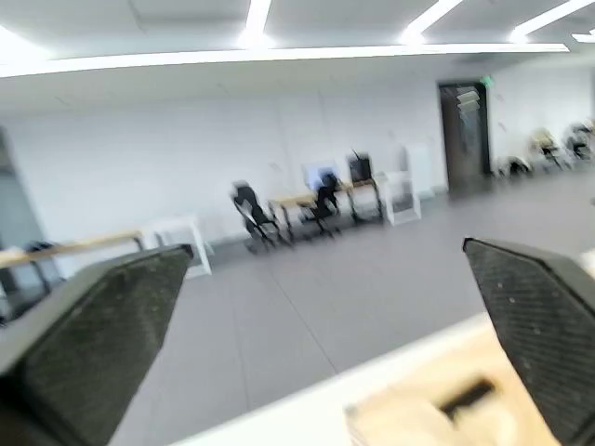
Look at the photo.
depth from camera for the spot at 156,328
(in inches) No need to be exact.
3 inches.
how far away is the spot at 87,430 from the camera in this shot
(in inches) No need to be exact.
I'd estimate 2 inches.
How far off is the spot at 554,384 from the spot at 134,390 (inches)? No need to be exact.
It's about 4 inches.
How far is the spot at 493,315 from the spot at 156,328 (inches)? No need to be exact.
Best guess: 4 inches.
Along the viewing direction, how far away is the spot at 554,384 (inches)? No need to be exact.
The depth is 2 inches.
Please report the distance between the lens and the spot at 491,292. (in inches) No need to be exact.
It's roughly 3 inches from the lens.
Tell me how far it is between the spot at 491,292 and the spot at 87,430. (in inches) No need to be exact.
I get 4 inches.
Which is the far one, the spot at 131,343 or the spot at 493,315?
The spot at 493,315 lies farther out.
